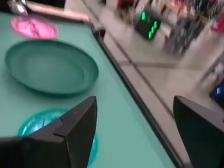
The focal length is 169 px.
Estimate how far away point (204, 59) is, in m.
4.265
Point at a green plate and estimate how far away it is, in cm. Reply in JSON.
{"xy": [51, 65], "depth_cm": 50.8}
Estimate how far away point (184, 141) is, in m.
0.092
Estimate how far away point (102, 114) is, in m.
0.446
